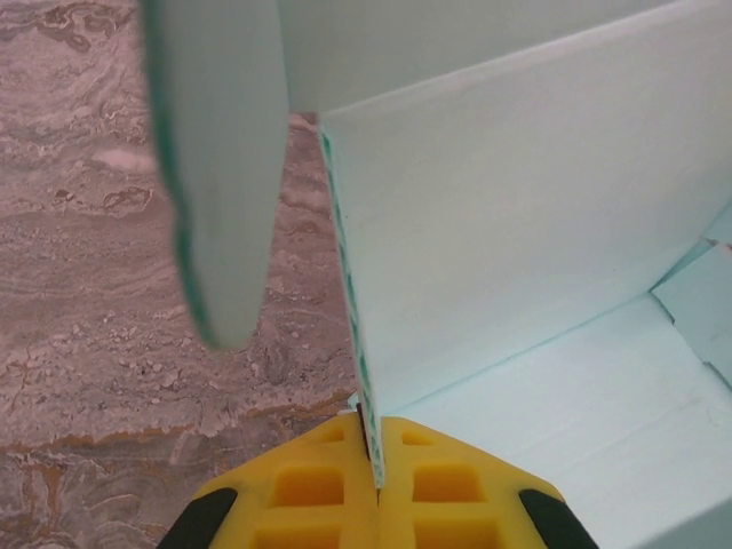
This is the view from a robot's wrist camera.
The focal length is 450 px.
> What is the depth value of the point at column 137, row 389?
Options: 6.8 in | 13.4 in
6.8 in
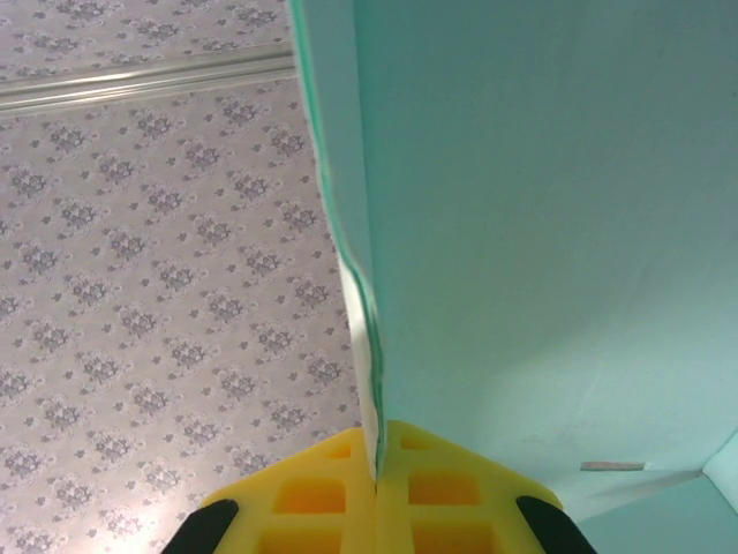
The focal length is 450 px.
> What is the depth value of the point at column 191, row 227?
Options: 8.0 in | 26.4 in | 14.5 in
26.4 in
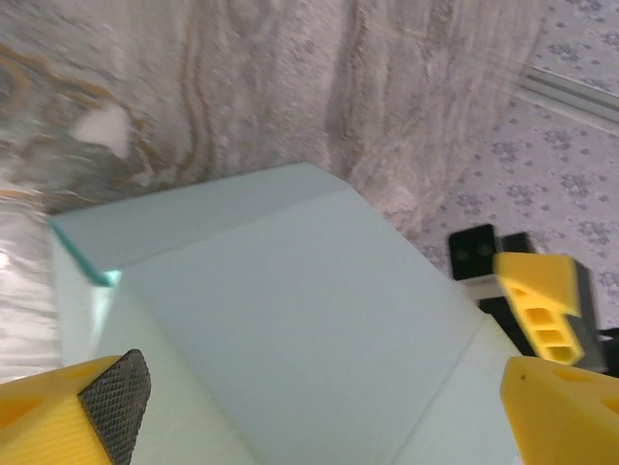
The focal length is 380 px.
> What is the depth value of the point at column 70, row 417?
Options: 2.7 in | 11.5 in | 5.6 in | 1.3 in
2.7 in
